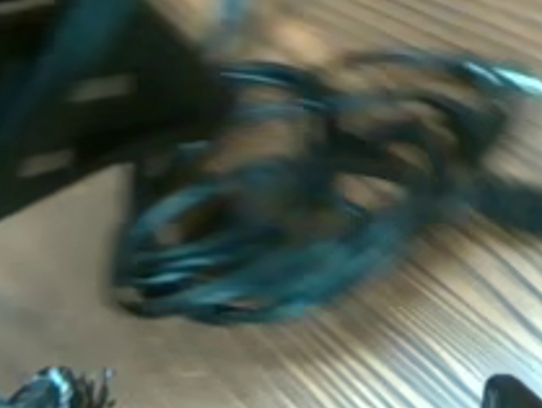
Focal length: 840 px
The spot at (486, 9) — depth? 33.1 cm
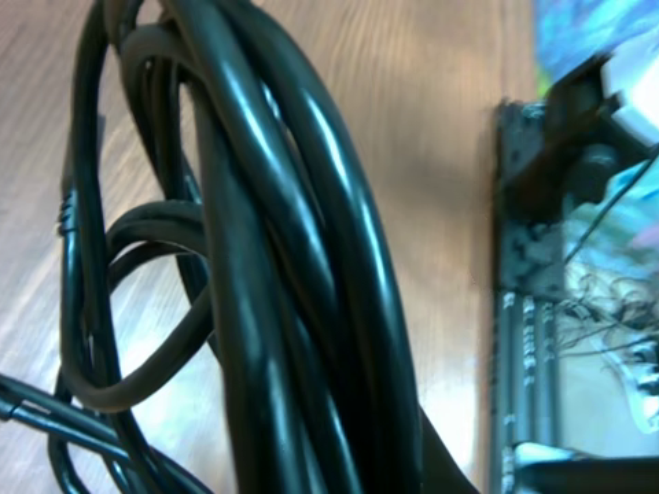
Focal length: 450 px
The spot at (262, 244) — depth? 6.6 cm
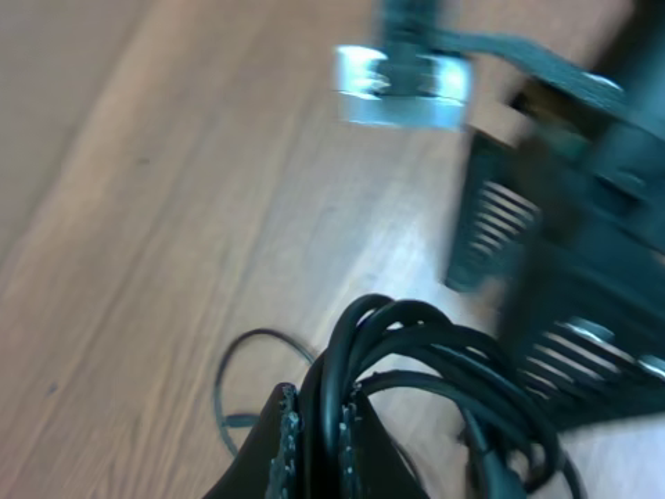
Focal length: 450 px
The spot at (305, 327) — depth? 39.9 cm
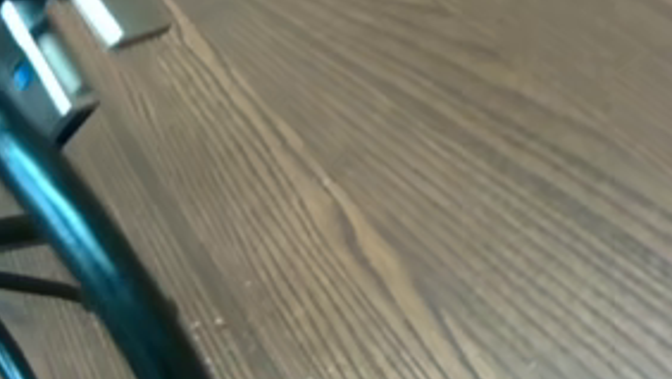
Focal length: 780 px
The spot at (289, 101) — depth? 43.7 cm
